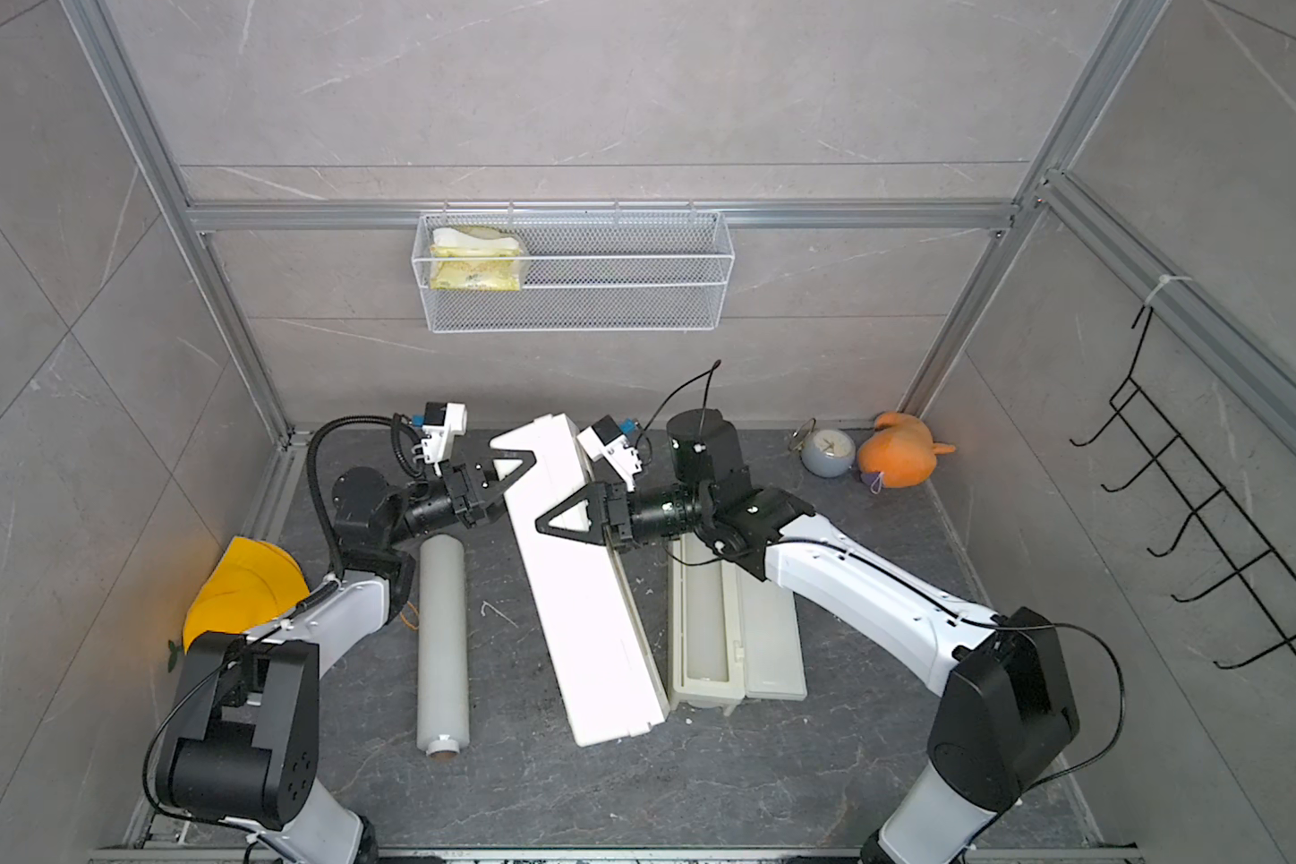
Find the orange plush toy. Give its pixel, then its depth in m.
(902, 449), 1.090 m
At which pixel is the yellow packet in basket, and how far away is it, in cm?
(489, 260), 88.3 cm
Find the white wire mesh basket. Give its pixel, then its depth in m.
(509, 272), 0.878 m
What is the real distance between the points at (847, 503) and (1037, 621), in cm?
67.2
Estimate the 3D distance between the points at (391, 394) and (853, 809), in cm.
96.7
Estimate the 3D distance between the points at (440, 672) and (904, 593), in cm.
58.8
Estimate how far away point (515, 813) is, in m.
0.812
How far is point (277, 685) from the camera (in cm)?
47.0
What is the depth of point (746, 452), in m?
1.201
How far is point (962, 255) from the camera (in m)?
0.999
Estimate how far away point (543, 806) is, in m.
0.816
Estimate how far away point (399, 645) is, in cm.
95.7
